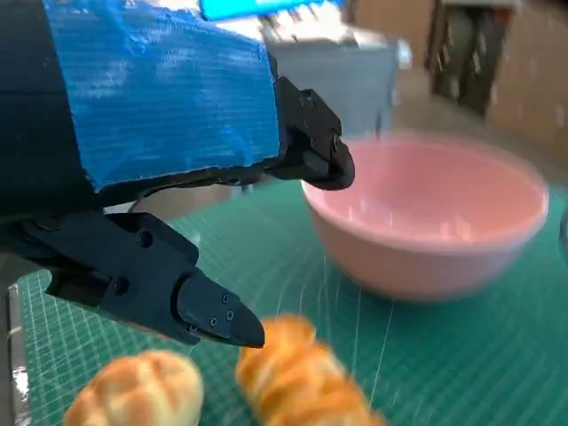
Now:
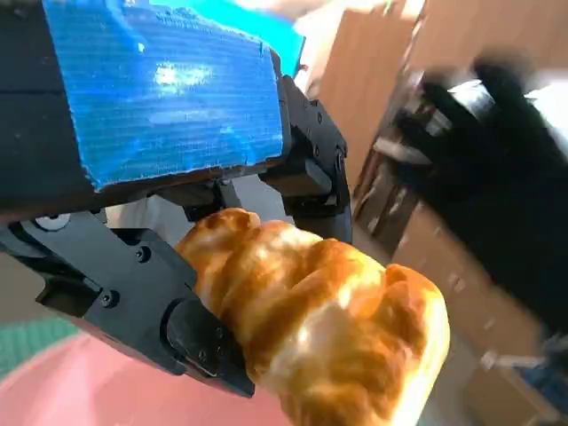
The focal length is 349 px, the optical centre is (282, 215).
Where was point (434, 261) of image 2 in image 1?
[536, 104]
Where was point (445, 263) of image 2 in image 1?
[549, 101]
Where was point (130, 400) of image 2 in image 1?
[349, 200]
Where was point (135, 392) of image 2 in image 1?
[350, 195]
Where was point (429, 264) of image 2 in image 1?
[529, 109]
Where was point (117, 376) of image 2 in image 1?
hidden
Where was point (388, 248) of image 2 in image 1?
[478, 107]
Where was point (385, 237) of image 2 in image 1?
[473, 97]
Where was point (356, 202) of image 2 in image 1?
[431, 72]
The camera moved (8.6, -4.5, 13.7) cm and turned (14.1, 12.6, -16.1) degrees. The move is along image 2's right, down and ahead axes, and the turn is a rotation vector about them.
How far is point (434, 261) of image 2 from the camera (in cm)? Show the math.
In image 1: (536, 104)
Lens distortion: small
Without the rotation = (536, 104) rotated by (-14.1, -12.6, 16.1) degrees = (436, 254)
Disparity in y = 254 − 261 = -7 px, too small to triangulate
Depth by eye ≈ 253.1 cm
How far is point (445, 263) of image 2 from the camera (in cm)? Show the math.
In image 1: (549, 101)
Lens distortion: small
Without the rotation = (549, 101) rotated by (-14.1, -12.6, 16.1) degrees = (446, 254)
Disparity in y = 254 − 263 = -9 px, too small to triangulate
Depth by eye ≈ 244.3 cm
